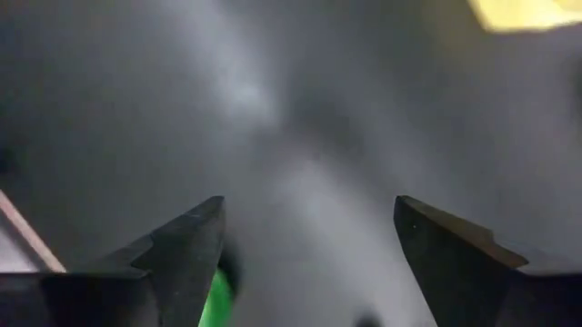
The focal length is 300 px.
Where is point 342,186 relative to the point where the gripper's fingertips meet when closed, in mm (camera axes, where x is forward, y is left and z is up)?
(154, -36, -4)

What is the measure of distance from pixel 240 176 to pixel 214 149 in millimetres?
34

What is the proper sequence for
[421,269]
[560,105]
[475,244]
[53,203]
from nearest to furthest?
[475,244] < [421,269] < [560,105] < [53,203]

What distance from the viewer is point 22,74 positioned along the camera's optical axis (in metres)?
0.265

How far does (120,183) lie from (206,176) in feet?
0.277

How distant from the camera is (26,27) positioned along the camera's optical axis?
0.257 meters

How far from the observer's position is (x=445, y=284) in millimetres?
80

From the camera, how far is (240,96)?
10.02 inches

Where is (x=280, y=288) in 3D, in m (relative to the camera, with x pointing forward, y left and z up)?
(0.286, 0.009, -0.123)

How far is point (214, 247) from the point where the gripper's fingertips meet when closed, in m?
0.039

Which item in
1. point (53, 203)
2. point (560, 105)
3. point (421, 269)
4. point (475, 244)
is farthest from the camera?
point (53, 203)

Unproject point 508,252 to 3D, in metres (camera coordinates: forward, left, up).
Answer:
(0.066, -0.049, -0.020)

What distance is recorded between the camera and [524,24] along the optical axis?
19.3 centimetres

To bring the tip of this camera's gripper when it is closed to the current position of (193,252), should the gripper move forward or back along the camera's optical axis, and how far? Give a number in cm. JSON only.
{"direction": "back", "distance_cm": 3.3}

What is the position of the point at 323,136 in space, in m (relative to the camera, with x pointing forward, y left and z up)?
(0.256, -0.028, 0.021)

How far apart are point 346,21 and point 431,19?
0.067m

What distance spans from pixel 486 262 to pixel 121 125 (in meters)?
0.287

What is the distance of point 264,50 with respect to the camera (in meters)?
0.246

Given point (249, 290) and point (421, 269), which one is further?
point (249, 290)

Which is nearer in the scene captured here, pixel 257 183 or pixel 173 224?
pixel 173 224

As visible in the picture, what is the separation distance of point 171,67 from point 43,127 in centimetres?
13.8

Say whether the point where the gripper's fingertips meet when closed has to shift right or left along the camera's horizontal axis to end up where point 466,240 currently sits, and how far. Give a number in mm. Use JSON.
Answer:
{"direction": "right", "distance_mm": 33}

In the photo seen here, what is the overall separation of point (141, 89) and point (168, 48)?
44 mm

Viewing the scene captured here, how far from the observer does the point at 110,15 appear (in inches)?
9.83

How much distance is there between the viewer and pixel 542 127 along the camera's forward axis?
242 millimetres

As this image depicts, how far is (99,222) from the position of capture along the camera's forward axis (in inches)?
11.31

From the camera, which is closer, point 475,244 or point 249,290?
point 475,244
